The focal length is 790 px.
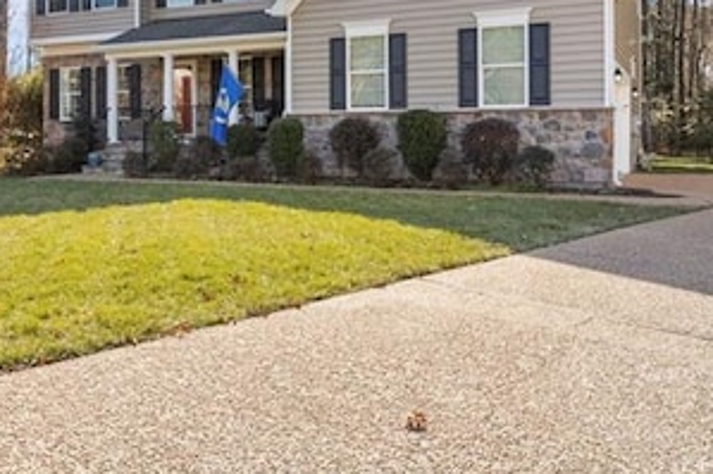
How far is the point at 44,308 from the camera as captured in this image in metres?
5.22

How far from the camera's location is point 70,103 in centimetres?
2172

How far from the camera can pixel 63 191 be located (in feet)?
42.1

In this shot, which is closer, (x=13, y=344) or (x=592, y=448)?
(x=592, y=448)

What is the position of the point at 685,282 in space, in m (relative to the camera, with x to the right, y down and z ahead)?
(2.67, 0.35, 6.77)

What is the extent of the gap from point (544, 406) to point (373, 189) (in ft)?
35.2

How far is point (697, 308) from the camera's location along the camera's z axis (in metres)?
5.88

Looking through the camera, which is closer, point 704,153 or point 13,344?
point 13,344

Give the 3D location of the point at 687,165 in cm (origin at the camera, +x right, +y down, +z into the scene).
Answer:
(1008, -225, 2515)

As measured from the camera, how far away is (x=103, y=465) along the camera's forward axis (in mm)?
3060

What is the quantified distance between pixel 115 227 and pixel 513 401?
5.41 m

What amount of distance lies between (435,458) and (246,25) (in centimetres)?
1703

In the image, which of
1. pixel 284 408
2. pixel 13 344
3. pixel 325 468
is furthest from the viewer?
pixel 13 344

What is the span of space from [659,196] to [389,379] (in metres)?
11.1

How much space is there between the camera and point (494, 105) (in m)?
15.5

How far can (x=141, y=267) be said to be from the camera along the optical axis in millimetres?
6311

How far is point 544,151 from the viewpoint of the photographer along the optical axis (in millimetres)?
14782

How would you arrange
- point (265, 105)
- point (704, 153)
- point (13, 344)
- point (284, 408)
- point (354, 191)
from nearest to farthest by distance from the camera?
point (284, 408) → point (13, 344) → point (354, 191) → point (265, 105) → point (704, 153)

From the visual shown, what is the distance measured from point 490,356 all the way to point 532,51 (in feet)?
37.9

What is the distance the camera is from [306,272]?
6.68 metres

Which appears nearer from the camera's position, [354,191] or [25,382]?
[25,382]

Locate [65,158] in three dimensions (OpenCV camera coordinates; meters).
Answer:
(-7.23, -1.96, 19.05)

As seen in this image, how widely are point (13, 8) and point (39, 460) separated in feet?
97.4
